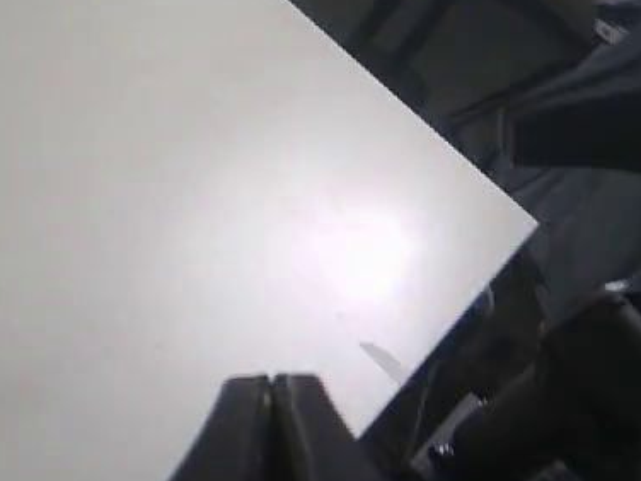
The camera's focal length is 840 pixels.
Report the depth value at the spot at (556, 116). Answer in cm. Approx. 27.1 centimetres
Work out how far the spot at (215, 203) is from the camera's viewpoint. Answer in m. Approx. 0.658 metres
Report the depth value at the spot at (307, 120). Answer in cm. Approx. 82.2 centimetres
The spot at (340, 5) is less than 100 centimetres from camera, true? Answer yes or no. No
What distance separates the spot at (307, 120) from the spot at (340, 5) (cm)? Approx. 192.6 centimetres
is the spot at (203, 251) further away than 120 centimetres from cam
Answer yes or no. No
